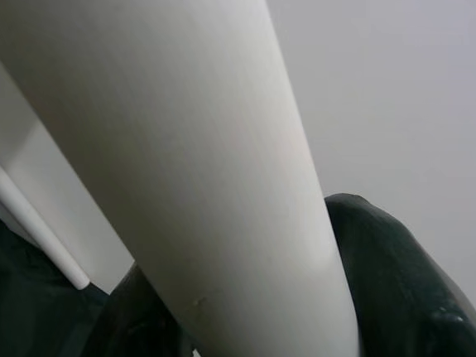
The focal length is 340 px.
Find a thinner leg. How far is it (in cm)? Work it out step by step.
Position in the image: (20, 211)
Edge pixels: (15, 219), (31, 205)
Span in the image = √((31 - 15)² + (219 - 205)²) = 21 px
Actual span ≈ 3.7 cm
Distance from the camera = focal length × actual span / span in the image = 340 × 3.7 / 21 = 59.9 cm
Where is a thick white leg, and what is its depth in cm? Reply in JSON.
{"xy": [187, 141], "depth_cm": 5.7}
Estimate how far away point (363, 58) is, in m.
0.427
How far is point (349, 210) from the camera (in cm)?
7.5
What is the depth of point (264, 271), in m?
0.056
